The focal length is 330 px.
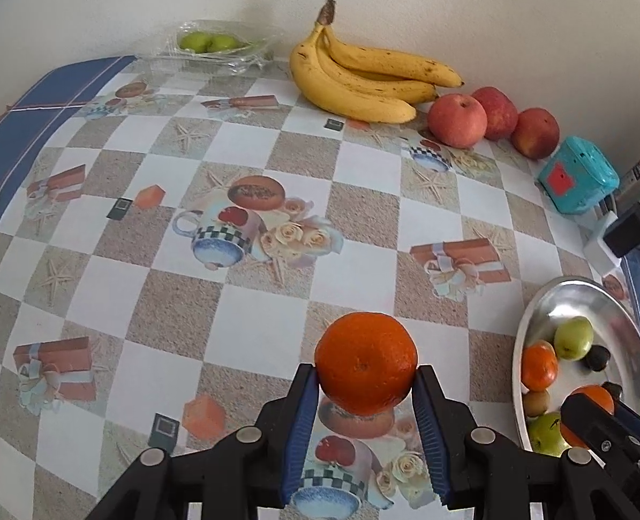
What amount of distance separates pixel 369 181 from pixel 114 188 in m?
0.252

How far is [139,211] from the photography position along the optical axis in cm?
26.3

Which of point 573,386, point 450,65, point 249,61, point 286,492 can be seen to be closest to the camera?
point 286,492

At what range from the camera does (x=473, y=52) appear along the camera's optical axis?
0.370 m

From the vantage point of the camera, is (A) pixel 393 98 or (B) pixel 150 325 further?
(A) pixel 393 98

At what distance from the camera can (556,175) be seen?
0.331 meters

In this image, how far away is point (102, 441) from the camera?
166 millimetres

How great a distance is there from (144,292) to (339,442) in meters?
0.179

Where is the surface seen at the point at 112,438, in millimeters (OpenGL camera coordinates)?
(-148, -116, -168)

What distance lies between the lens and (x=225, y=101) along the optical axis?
0.356 meters

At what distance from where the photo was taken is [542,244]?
30.2cm

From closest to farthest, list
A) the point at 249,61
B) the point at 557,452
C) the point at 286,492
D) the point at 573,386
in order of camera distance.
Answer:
the point at 286,492
the point at 557,452
the point at 573,386
the point at 249,61

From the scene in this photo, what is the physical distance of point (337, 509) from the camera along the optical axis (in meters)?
0.165

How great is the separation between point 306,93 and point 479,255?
263 mm

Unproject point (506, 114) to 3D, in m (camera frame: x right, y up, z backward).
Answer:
(0.237, 0.199, -0.353)

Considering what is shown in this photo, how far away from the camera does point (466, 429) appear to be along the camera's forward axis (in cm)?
7.4

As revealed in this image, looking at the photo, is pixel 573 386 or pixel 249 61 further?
pixel 249 61

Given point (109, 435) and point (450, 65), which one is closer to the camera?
point (109, 435)

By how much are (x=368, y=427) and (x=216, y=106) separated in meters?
0.363

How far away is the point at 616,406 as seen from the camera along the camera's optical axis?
11.0cm

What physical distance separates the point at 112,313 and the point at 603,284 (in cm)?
51.4

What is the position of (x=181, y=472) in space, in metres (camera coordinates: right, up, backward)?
(-0.038, -0.053, -0.067)

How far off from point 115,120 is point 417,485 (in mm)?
475
